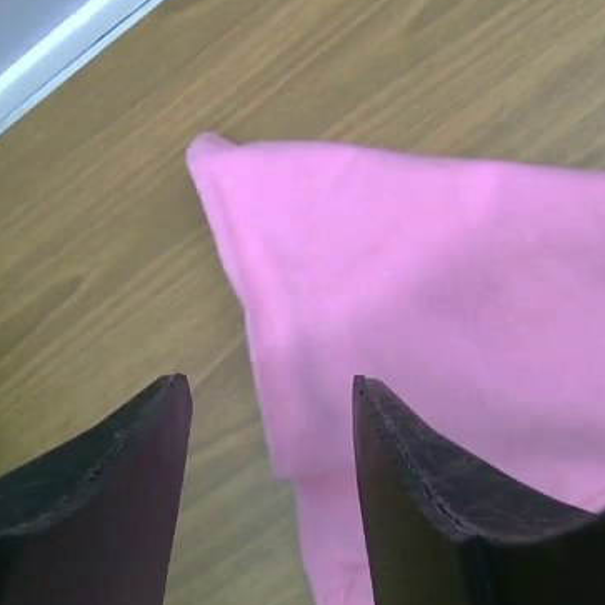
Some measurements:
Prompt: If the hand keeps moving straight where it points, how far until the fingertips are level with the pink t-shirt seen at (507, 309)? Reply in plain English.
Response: 5.0 cm forward.

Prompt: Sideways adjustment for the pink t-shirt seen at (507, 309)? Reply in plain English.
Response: It's 7.3 cm to the right.

